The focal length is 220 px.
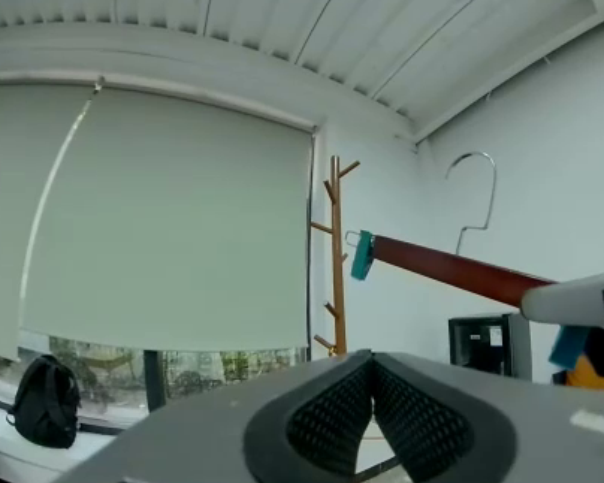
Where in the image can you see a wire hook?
(494, 187)

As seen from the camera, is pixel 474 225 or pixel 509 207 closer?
pixel 509 207

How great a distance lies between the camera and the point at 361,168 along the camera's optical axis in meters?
1.631

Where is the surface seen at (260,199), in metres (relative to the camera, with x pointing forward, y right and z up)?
(1.527, -0.277, 0.276)

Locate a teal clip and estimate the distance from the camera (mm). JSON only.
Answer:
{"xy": [364, 254], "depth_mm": 262}

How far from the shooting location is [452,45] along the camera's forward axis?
1101mm

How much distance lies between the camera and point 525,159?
999 millimetres

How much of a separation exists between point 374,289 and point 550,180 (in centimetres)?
138.9

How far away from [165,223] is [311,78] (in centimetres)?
147.8

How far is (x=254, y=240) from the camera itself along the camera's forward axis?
1441 mm

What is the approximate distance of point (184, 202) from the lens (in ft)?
4.438

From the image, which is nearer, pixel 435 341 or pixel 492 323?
pixel 492 323

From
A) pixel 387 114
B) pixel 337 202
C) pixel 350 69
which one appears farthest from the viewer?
pixel 387 114

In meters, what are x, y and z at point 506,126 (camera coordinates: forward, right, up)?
(1.136, 1.474, 0.906)

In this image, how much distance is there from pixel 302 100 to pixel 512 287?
189.8 centimetres

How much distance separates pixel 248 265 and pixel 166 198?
63.9 centimetres

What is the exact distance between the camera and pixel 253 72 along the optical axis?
1442 mm

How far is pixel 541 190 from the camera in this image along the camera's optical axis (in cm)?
89.3

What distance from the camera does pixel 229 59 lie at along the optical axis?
1384mm
